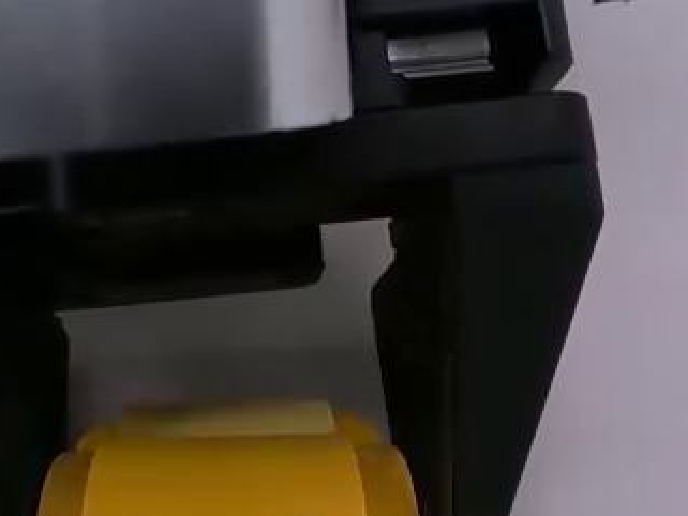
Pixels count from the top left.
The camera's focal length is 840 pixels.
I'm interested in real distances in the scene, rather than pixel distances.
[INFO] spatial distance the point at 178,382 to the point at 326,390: 1.1 inches
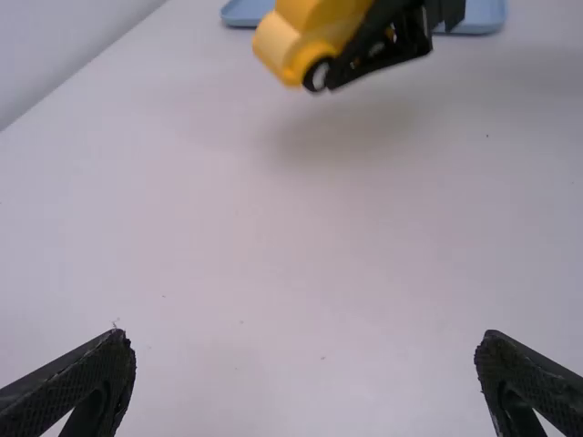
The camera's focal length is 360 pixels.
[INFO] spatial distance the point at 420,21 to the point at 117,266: 10.6 inches
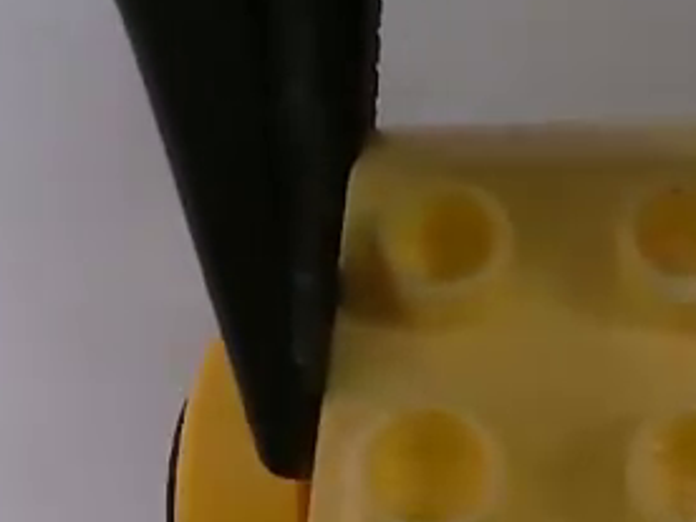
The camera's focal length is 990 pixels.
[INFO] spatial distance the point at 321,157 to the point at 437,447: 0.8 inches
